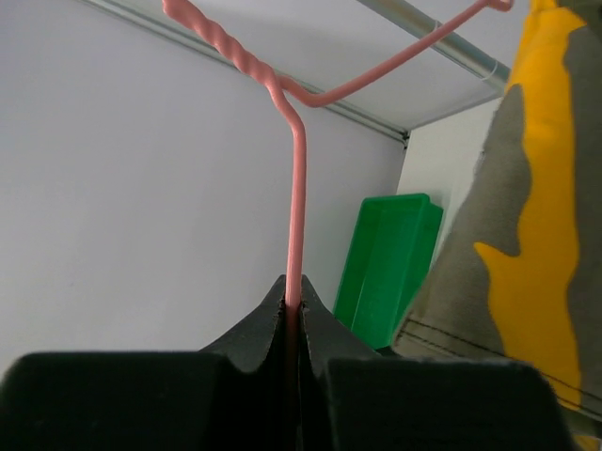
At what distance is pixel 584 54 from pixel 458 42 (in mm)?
202

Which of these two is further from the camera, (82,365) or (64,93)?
(64,93)

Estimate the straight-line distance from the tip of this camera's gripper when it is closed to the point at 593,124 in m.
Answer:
0.156

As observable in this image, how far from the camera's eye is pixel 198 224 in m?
0.827

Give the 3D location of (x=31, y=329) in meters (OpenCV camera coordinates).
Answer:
(-0.531, 0.198, 0.717)

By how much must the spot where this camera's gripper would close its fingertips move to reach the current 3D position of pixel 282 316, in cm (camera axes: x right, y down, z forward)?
(-0.1, 0.4, -4.8)

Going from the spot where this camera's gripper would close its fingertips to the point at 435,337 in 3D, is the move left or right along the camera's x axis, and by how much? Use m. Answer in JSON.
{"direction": "right", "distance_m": 0.064}

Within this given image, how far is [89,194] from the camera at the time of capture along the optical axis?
75.1 centimetres

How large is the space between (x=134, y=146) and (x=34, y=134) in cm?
18.1

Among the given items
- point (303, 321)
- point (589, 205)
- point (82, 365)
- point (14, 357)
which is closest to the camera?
point (82, 365)

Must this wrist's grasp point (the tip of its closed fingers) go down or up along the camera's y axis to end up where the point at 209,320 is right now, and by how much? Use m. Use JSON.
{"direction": "down", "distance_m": 0.190}

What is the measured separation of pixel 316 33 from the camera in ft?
2.272

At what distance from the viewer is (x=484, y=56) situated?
0.368m

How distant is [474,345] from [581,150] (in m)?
0.102

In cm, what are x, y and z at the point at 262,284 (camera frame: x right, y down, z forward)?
(-9.1, 13.3, 88.2)

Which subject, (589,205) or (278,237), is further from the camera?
(278,237)

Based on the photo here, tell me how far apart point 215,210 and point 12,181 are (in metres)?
0.392

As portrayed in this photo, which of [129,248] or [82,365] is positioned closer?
[82,365]

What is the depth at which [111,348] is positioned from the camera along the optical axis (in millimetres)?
767

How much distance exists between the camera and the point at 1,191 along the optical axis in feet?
2.292

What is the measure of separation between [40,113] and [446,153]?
0.835 metres

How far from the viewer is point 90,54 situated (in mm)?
749

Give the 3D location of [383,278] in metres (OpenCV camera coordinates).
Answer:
(0.195, 0.118, 0.872)

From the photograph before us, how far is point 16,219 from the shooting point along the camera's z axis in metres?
0.707

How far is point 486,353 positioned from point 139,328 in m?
0.775

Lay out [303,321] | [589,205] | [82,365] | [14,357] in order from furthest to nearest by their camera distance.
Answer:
[14,357] > [589,205] > [303,321] > [82,365]

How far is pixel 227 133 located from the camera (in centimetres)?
84.9
